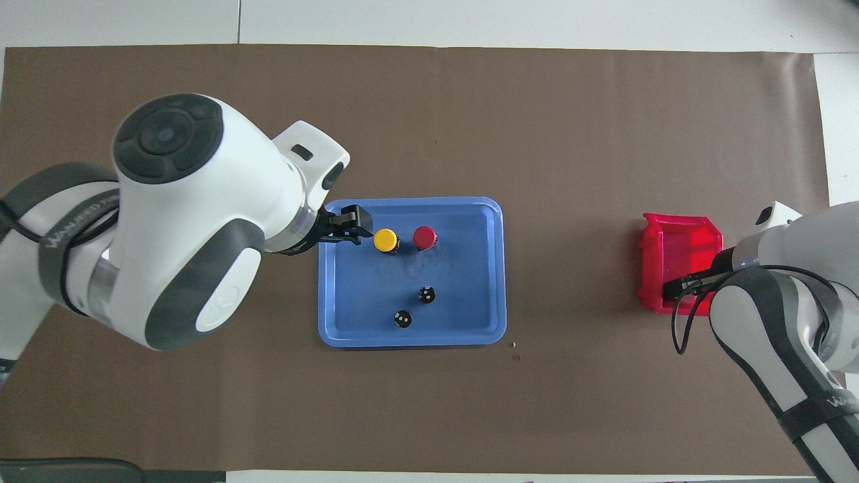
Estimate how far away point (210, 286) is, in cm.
31.4
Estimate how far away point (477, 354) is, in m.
0.84
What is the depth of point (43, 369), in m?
0.84
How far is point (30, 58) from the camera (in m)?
0.92
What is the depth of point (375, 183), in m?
0.87
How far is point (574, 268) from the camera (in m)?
0.85
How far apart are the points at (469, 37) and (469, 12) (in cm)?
5.4
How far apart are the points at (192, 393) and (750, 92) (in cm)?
118.1
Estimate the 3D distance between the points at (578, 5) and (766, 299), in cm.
70.3
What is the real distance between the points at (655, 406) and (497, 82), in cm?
66.4
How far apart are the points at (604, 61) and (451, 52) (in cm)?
29.7
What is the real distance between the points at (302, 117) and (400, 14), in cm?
28.5
